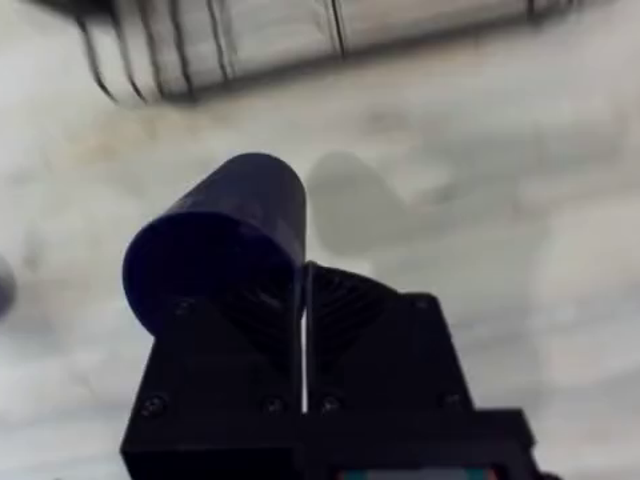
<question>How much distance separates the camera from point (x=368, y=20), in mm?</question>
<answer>That's 441 millimetres.</answer>
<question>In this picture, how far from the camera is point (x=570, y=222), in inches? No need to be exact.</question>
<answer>About 17 inches.</answer>
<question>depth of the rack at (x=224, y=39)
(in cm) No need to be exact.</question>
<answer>I'd say 45 centimetres.</answer>
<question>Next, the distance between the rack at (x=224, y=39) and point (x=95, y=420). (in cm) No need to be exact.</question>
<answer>About 40 centimetres, straight-line.</answer>
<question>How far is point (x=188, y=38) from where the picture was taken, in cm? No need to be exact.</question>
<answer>Close to 46 centimetres.</answer>
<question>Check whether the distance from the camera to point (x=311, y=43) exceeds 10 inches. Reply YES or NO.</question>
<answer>YES</answer>
